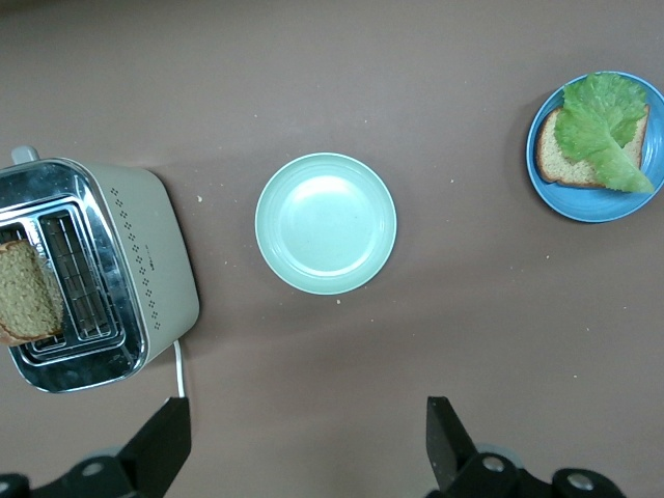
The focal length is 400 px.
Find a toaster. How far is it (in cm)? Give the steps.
Location: (100, 223)
Edge pixels: (90, 162), (108, 382)
Size in pixels = sqrt((108 - 90)^2 + (382 - 162)^2) = 221 px
True size: about 23.9 cm
Distance from the camera = focal length * true size / size in pixels = 400 * 23.9 / 221 = 43.3 cm
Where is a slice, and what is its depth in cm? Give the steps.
Location: (31, 300)
Edge pixels: (31, 246), (31, 340)
Size in pixels = 340 - 246 = 94 px
True size: about 9.9 cm
Distance from the camera = focal length * true size / size in pixels = 400 * 9.9 / 94 = 42.1 cm
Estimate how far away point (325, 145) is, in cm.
57.1
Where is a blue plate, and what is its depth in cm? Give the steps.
Location: (326, 213)
Edge pixels: (325, 153), (325, 294)
Size in pixels = 294 - 153 = 141 px
True size: about 20.0 cm
Distance from the camera = focal length * true size / size in pixels = 400 * 20.0 / 141 = 56.7 cm
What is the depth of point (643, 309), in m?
0.59
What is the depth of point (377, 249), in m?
0.58
